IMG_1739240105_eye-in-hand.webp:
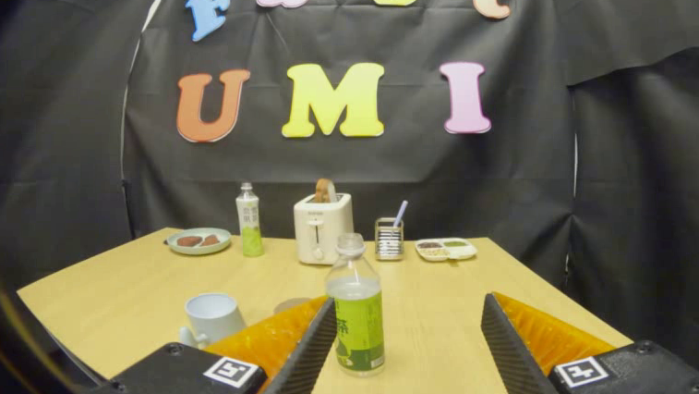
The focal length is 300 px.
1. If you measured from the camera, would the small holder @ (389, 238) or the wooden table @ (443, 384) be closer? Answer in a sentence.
Of the small holder @ (389, 238) and the wooden table @ (443, 384), the one in front from the camera's view is the wooden table.
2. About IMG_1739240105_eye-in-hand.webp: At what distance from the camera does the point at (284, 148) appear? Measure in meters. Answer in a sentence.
In camera coordinates, the point at (284, 148) has a depth of 1.025 m.
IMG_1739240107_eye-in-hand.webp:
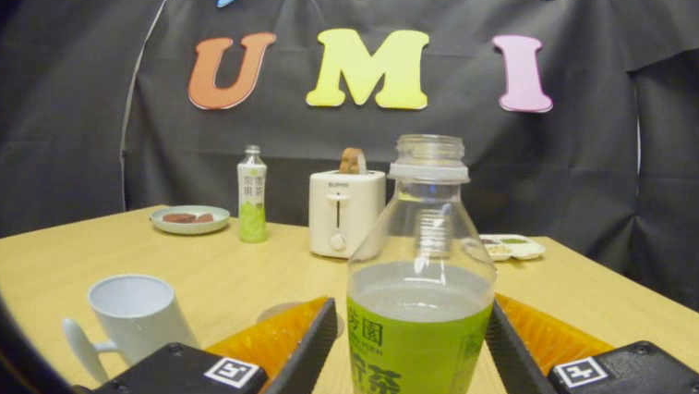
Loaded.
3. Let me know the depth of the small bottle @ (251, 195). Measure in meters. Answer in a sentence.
The distance from the camera to the small bottle @ (251, 195) is 0.603 m.
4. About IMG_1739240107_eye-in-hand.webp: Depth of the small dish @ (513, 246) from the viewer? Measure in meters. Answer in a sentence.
Seen from the camera, the small dish @ (513, 246) lies at a depth of 0.528 m.
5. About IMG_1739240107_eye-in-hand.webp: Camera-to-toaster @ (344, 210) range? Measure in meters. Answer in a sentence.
The picture puts the toaster @ (344, 210) at a depth of 0.511 m.
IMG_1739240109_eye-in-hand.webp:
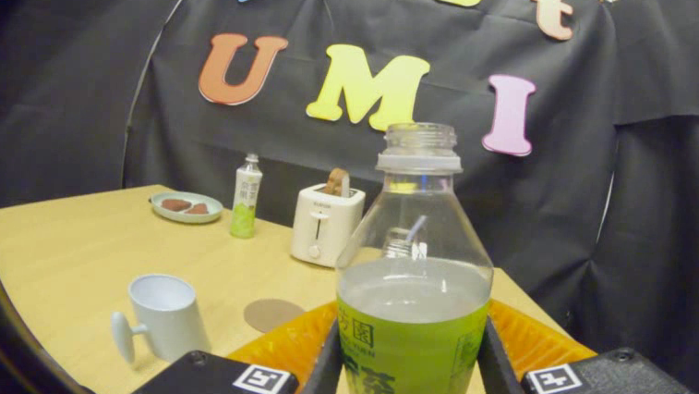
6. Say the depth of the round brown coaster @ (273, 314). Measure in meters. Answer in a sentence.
The range from the camera to the round brown coaster @ (273, 314) is 0.400 m.
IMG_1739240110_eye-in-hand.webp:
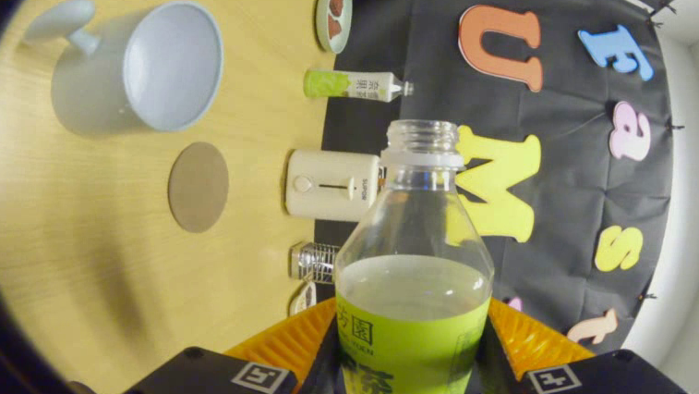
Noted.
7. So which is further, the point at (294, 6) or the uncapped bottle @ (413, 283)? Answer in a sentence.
Measured from the camera, the farther of the point at (294, 6) and the uncapped bottle @ (413, 283) is the point at (294, 6).
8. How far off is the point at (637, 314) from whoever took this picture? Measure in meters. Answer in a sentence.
The point at (637, 314) appears at a camera distance of 0.757 m.
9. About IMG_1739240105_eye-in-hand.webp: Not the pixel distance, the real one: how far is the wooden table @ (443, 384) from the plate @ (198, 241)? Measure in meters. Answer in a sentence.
In the real scene, the wooden table @ (443, 384) and the plate @ (198, 241) are separated by 0.789 m, point to point.
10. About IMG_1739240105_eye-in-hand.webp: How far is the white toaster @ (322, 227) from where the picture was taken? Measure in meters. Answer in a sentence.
The white toaster @ (322, 227) lies at roughly 0.703 m from the camera.
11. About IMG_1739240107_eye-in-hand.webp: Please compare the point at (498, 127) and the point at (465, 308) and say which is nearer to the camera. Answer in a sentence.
Of the two, the point at (498, 127) and the point at (465, 308), the one nearest the camera is the point at (465, 308).
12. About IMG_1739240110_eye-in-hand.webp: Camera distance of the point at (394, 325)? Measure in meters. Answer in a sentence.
Seen from the camera, the point at (394, 325) lies at a depth of 0.088 m.
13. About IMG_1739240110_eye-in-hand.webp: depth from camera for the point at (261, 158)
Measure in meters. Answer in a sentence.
Relative to the camera, the point at (261, 158) sits at a depth of 0.514 m.
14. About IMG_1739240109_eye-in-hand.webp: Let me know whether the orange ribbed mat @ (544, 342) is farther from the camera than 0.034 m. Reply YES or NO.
YES
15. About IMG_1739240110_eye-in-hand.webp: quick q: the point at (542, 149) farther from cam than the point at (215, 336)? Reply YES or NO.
YES
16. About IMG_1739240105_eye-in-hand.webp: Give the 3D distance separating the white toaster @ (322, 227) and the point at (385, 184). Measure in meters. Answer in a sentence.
From the white toaster @ (322, 227) to the point at (385, 184) it is 0.370 m.
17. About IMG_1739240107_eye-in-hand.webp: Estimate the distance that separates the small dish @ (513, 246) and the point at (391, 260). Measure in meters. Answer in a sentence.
The distance from the small dish @ (513, 246) to the point at (391, 260) is 0.526 m.
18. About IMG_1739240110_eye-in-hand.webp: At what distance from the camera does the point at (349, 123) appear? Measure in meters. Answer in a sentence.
From the lens, the point at (349, 123) is about 0.823 m away.
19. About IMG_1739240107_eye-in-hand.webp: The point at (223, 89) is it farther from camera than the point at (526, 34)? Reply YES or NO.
YES
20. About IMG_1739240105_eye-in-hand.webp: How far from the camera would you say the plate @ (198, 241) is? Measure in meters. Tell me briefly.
The camera is separated from the plate @ (198, 241) by 0.818 m.
